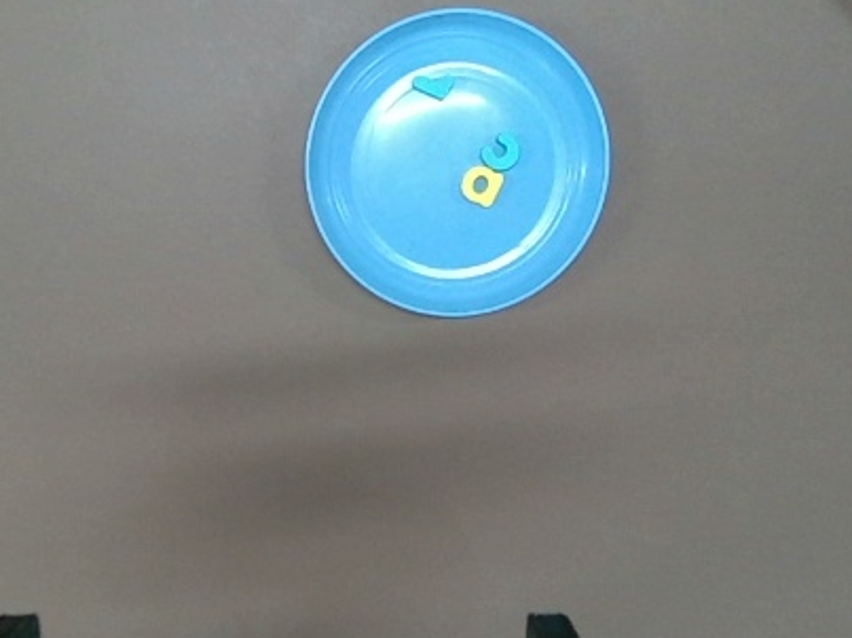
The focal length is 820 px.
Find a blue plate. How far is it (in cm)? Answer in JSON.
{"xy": [455, 165], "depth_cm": 54.7}
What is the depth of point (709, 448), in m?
0.587
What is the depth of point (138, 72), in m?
0.545
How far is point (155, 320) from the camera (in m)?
0.576
